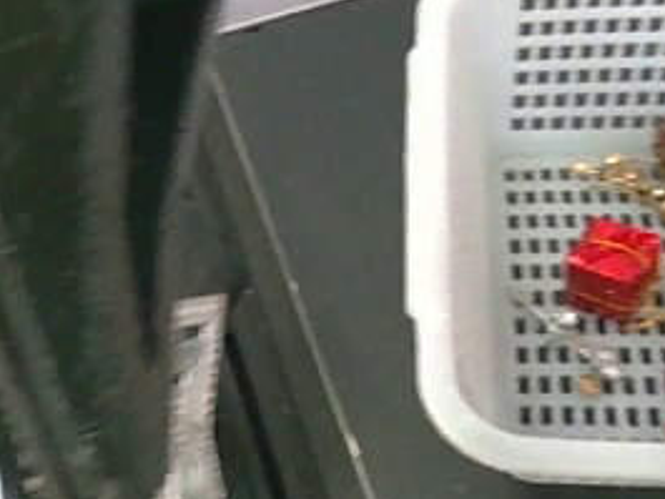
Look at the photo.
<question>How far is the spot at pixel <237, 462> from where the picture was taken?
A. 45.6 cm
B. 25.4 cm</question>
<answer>A. 45.6 cm</answer>
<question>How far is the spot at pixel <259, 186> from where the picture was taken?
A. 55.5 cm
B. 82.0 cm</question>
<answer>A. 55.5 cm</answer>
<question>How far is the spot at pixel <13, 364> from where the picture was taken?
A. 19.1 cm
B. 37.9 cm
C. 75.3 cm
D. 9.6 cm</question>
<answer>D. 9.6 cm</answer>
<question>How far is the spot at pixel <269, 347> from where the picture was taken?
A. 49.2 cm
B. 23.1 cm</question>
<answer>A. 49.2 cm</answer>
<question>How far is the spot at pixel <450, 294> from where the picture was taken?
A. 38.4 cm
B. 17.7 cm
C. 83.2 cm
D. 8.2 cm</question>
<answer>A. 38.4 cm</answer>
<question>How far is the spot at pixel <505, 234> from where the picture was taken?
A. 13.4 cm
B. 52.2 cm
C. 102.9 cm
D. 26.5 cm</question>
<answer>B. 52.2 cm</answer>
